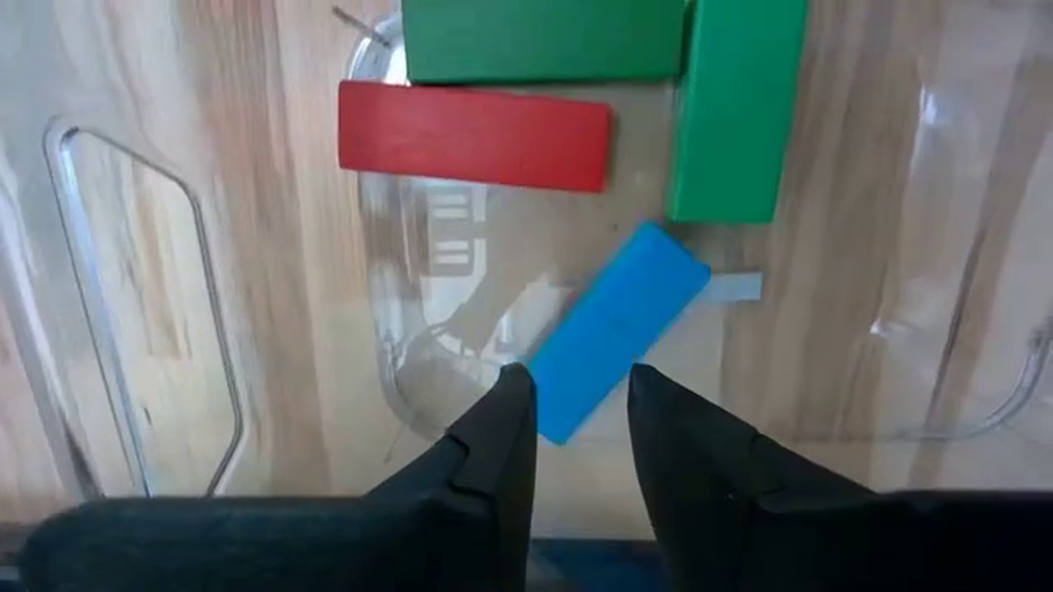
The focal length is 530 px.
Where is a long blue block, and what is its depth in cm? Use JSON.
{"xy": [652, 278], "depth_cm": 16.1}
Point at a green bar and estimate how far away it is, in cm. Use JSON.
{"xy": [747, 32], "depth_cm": 13.9}
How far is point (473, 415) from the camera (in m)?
0.08
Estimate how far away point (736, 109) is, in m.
0.14
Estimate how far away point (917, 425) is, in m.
0.19
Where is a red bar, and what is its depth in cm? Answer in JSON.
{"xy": [484, 137], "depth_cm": 14.8}
